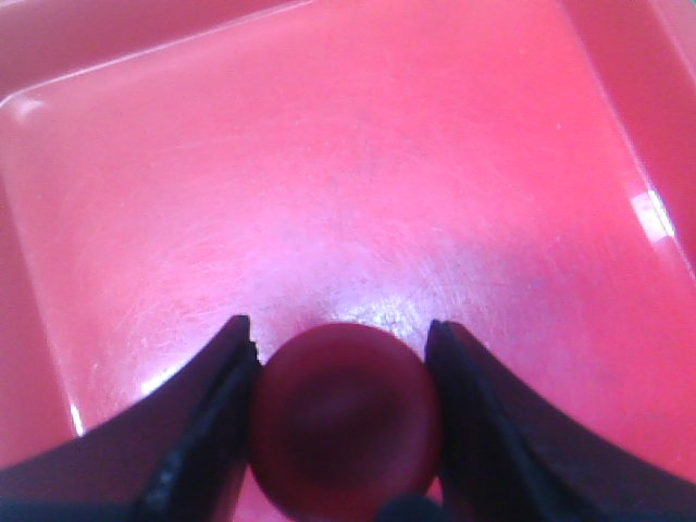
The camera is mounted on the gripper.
[INFO] the red button near (x=345, y=420) camera depth: 10.1 cm.
[INFO] nearer to lens (the point at (x=73, y=410) / the point at (x=578, y=24)): The point at (x=73, y=410).
[INFO] camera depth of the point at (x=582, y=141): 20.1 cm.
[INFO] the point at (x=673, y=259) ↔ the red button near (x=345, y=420) distance: 14.9 cm.
